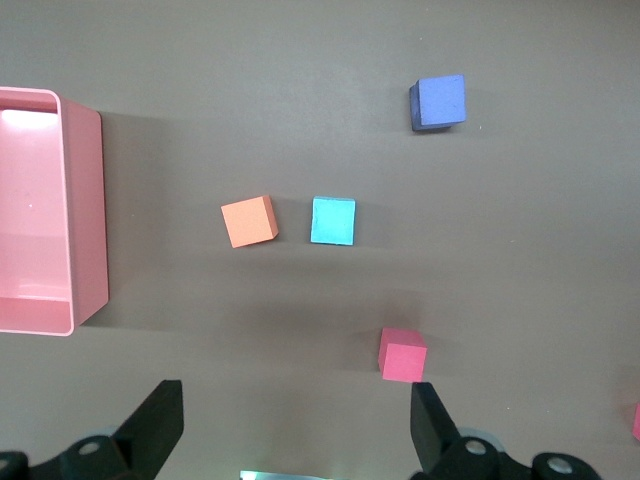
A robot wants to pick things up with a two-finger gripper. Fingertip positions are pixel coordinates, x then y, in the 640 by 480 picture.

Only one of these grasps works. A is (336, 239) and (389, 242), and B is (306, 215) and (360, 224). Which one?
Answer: B

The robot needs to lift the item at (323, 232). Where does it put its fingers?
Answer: [[306, 217], [359, 220]]

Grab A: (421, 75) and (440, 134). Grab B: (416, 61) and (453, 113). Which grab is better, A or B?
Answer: A

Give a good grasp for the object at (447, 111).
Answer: [[404, 111], [467, 100]]

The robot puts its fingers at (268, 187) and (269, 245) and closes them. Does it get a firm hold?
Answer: Yes

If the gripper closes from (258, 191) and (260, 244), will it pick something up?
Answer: Yes

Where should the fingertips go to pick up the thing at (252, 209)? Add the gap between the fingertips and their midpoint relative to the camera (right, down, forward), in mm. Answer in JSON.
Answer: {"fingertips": [[239, 195], [260, 245]], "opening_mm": 78, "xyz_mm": [-106, -34, 564]}

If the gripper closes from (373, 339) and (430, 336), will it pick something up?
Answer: Yes

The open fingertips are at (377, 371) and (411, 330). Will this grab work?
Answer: Yes

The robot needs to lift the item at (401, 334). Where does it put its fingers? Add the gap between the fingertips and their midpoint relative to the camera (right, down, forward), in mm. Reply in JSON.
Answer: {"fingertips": [[378, 369], [424, 336]], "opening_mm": 90, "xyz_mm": [121, 169, 602]}

